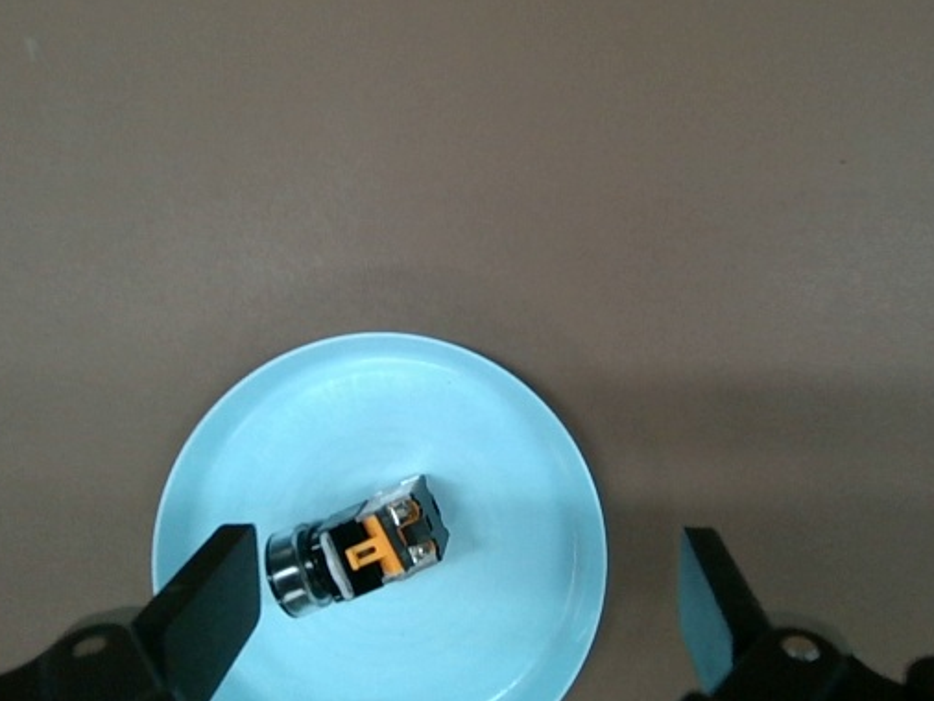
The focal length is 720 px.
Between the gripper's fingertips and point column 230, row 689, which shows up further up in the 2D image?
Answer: the gripper's fingertips
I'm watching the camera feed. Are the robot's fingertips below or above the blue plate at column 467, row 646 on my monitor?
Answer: above
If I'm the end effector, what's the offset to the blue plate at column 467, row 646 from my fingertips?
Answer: left by 0.009 metres / down by 0.099 metres / forward by 0.131 metres
